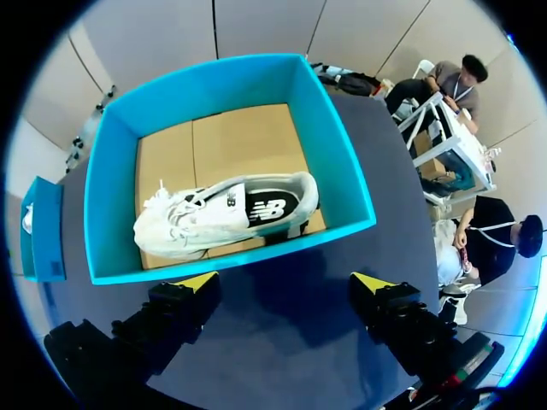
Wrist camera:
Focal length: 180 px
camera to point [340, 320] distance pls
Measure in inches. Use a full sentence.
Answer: From where the picture was taken, point [340, 320] is about 11.5 inches away.
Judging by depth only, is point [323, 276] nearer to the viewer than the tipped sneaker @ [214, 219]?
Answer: No.
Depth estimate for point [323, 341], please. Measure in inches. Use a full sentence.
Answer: The z-distance from the camera to point [323, 341] is 11.0 inches.
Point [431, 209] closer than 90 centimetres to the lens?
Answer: No.
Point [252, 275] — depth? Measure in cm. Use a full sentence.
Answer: The camera sees point [252, 275] at a depth of 28.6 centimetres.
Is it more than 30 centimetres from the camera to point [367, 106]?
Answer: Yes.
